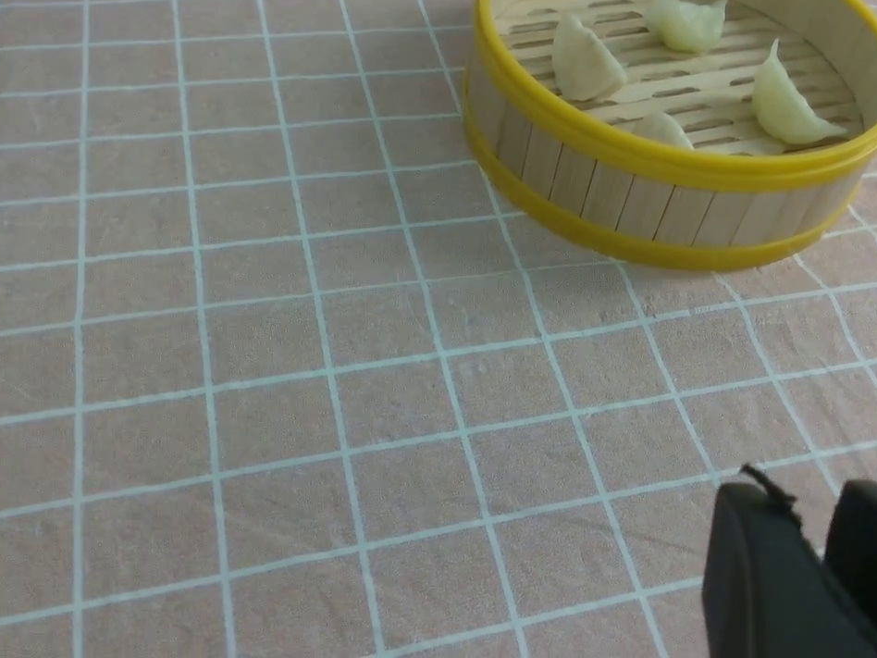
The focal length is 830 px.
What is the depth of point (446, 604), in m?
0.296
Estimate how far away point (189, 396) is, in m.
0.334
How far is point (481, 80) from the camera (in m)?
0.409
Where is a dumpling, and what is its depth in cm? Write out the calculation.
Pixel: (590, 73)
Edges: (555, 81), (602, 42)
Apparent size = sqrt((602 - 555)^2 + (81 - 42)^2) = 61 px
Actual size ≈ 2.9 cm
Depth = focal length * actual size / apparent size = 830 * 2.9 / 61 = 39.5 cm
